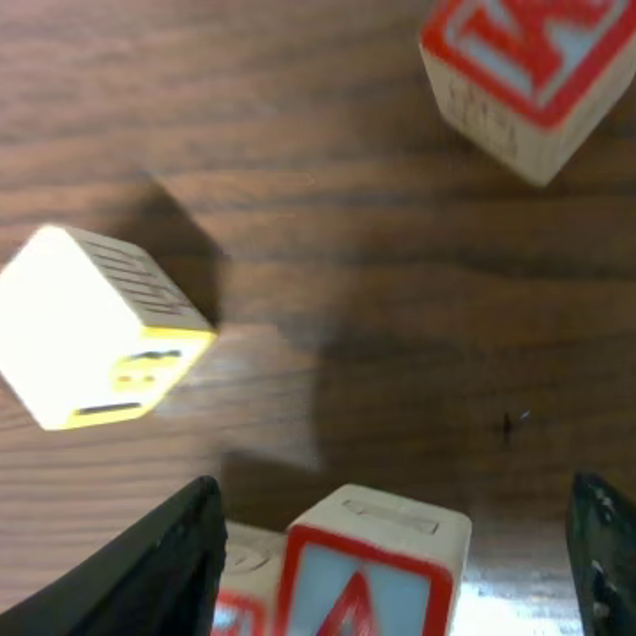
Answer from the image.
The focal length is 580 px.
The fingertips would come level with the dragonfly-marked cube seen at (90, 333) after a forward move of 2.6 cm.
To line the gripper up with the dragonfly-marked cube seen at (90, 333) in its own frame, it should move 5.7 cm left and 2.2 cm up.
